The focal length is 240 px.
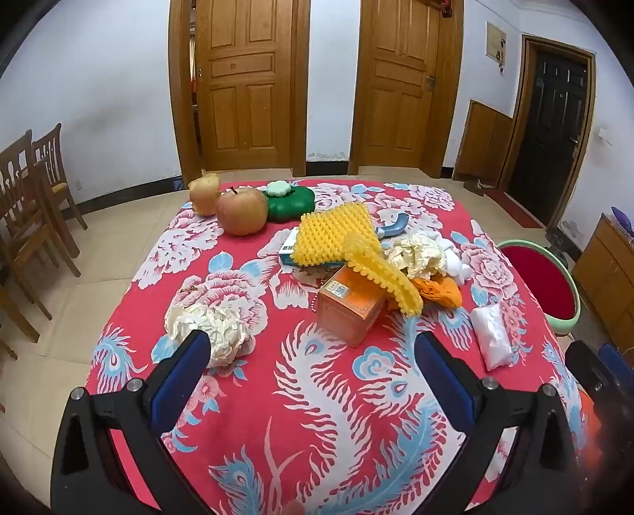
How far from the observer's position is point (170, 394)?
0.216 ft

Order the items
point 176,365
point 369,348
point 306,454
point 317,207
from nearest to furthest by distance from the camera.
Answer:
point 176,365 < point 306,454 < point 369,348 < point 317,207

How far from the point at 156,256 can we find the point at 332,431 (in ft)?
0.99

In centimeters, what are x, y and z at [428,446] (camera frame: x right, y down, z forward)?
(8.8, 14.2, 13.2)

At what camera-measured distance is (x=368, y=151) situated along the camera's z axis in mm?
2041

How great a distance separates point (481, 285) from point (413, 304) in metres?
0.17

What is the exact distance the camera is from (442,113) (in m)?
1.71

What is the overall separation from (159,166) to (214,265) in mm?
1816

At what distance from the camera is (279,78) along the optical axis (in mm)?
1455

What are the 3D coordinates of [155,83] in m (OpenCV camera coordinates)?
(-1.108, -1.246, 1.074)

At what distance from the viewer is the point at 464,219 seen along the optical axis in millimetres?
394

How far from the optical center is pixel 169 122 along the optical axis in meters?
1.32

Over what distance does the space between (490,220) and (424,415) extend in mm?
1976

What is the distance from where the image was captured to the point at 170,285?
25.1cm

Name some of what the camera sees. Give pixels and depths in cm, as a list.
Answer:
- floral tablecloth (317, 396): 17.0 cm
- apple (242, 212): 29.1 cm

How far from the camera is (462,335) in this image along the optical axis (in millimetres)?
211

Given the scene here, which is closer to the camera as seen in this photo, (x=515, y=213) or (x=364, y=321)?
(x=364, y=321)

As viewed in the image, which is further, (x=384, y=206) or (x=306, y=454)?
(x=384, y=206)
